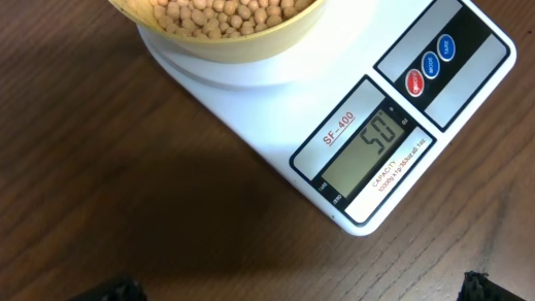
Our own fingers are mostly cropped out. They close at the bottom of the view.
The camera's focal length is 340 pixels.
> Compute the x-y correction (end-effector frame, no approach) needed to point the gripper at the red button located at (414,76).
[1] 6.3 centimetres to the left, 4.1 centimetres down
[2] 6.3 centimetres to the right, 4.1 centimetres down
[3] 6.3 centimetres to the left, 4.1 centimetres up
[4] 6.3 centimetres to the right, 4.1 centimetres up
4
> Moving forward 20 centimetres along where it's aimed, does the hand stay short of the blue button located at (446,45)?
[1] No
[2] Yes
1
> how much do i slide the jaws over and up or down so they're lined up on the pale yellow bowl located at (254,47)
[1] 2.2 centimetres to the left, 5.9 centimetres up
[2] 2.2 centimetres to the left, 5.9 centimetres down
[3] 2.2 centimetres to the right, 5.9 centimetres down
[4] 2.2 centimetres to the right, 5.9 centimetres up
1
> I need to center on the display located at (366,151). Shift left or right?
[1] left
[2] right
2
> What direction, left or right, puts the gripper in line with the white scale located at (349,109)?
[1] left
[2] right
2
> Move the end effector until it points at the blue button located at (446,45) — how far in each direction, sideways and vertical?
[1] 8.3 centimetres to the right, 5.6 centimetres up
[2] 8.3 centimetres to the left, 5.6 centimetres up
[3] 8.3 centimetres to the left, 5.6 centimetres down
[4] 8.3 centimetres to the right, 5.6 centimetres down
1
